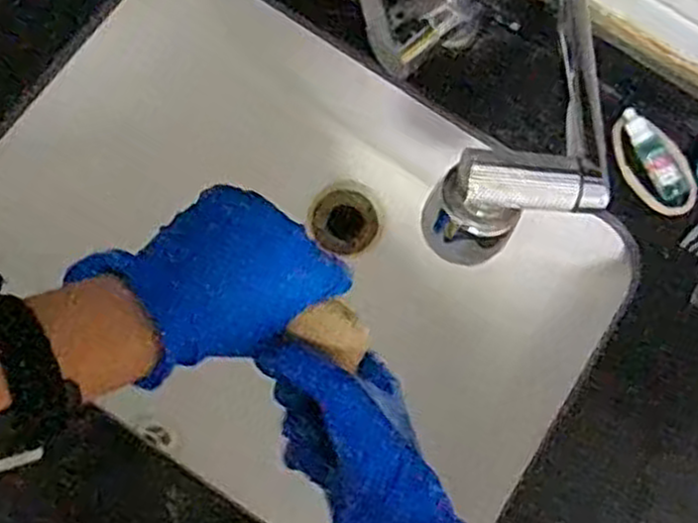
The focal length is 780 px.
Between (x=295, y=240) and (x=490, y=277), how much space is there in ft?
0.88

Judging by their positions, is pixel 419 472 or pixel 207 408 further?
pixel 207 408

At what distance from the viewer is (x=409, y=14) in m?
0.52

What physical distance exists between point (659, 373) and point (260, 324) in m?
0.30

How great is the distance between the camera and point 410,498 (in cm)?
37.7

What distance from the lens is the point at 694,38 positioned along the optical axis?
1.679 feet

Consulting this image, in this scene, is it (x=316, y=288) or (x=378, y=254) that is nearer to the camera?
(x=316, y=288)

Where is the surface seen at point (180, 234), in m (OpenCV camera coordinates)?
(-0.086, -0.014, 0.407)

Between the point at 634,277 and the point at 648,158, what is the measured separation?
3.42 inches

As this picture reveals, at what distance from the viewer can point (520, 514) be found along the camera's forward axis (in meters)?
0.54

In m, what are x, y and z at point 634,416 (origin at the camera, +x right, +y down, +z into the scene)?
(0.201, 0.110, 0.549)

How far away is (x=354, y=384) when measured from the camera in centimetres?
39.6

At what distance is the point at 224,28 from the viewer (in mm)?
637

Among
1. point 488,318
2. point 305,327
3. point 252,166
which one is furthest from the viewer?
point 252,166

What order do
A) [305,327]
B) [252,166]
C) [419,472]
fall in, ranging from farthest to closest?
[252,166] → [305,327] → [419,472]

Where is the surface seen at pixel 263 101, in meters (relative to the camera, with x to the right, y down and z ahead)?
(-0.075, -0.140, 0.678)

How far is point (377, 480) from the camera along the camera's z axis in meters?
0.38

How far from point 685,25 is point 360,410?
0.34 meters

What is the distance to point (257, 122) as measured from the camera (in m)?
0.68

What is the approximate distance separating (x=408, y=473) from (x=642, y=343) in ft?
0.82

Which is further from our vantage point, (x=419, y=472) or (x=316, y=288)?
(x=316, y=288)

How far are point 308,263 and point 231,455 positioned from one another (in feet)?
1.03

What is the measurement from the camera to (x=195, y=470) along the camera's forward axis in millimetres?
674
